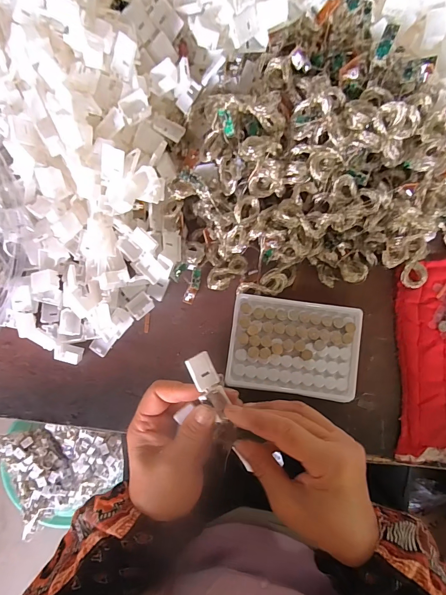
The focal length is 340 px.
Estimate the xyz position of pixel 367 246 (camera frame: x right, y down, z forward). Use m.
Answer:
(0.145, -0.043, 0.369)

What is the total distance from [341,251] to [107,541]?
0.350 metres

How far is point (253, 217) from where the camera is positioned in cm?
35.1

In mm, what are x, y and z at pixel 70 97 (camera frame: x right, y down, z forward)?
(-131, -159, 316)

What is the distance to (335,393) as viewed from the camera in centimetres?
33.4

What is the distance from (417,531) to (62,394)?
0.354 m

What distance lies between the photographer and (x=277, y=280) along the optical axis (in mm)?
374

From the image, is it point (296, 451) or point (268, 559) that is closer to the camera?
point (296, 451)

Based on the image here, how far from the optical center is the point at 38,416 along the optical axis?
0.339 meters

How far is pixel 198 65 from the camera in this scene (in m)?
0.380

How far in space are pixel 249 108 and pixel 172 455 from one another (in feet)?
0.970

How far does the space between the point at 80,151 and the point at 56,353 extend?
19.2 cm

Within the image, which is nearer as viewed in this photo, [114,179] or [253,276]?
[114,179]

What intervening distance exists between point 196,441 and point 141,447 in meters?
0.048

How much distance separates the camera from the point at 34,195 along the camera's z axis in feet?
1.133

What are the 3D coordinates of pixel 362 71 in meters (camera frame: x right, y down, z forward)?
(0.116, -0.183, 0.340)

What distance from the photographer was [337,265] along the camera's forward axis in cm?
36.9

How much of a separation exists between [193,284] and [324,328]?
143 millimetres

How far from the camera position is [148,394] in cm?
26.2

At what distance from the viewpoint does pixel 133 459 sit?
0.818 feet
